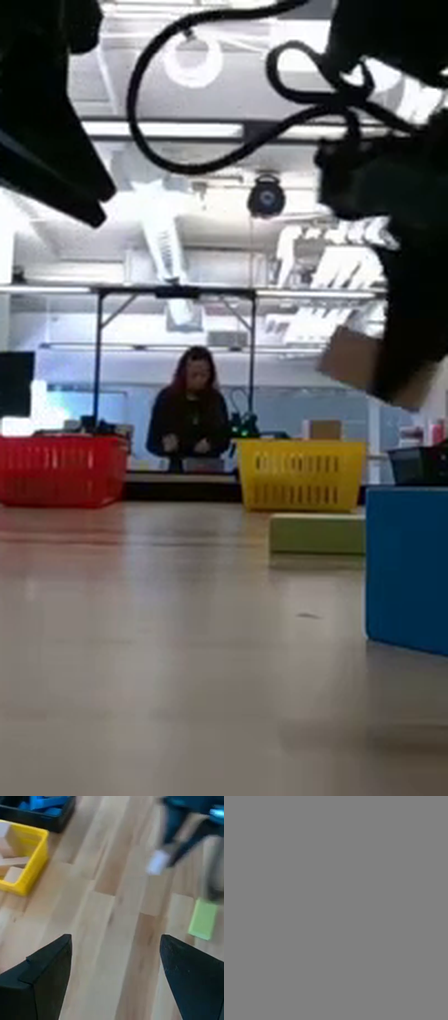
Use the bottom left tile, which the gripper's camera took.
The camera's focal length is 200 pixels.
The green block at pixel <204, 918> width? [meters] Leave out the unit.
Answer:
0.034
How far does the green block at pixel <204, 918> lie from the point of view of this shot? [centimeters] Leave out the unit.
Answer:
29.9
